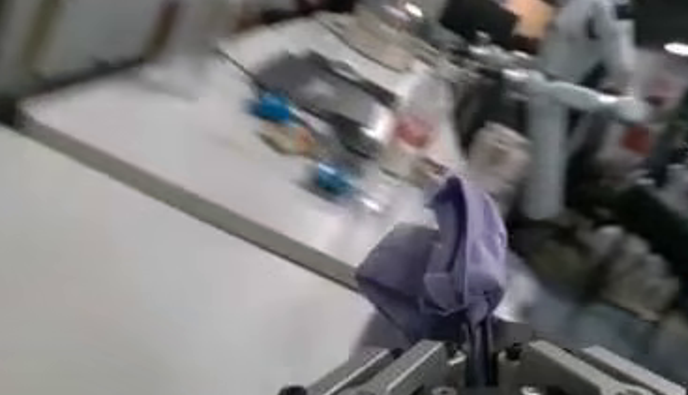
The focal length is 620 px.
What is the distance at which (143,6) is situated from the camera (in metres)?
2.779

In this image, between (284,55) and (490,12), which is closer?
(284,55)

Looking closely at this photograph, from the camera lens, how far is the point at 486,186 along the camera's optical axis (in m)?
0.682

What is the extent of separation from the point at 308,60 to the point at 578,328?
213.3 cm

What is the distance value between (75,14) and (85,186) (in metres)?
1.968

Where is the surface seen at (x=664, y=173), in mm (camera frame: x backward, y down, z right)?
(-4911, -205, 2724)

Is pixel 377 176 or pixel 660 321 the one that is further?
pixel 660 321

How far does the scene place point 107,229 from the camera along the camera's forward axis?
0.549m

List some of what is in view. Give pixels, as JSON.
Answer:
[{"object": "T-shirt", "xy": [443, 268]}]

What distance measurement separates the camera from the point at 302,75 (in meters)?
1.348

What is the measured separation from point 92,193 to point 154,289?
0.441 feet

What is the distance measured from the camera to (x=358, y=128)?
3.789ft

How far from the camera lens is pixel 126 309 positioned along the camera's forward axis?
46.9 centimetres

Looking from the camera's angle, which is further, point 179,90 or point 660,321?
point 660,321

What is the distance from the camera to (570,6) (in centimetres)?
209.6

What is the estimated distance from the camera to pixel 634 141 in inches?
200.71

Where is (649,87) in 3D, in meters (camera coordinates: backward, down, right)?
(-4.942, -0.947, 2.612)

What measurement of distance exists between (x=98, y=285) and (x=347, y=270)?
27.1 centimetres
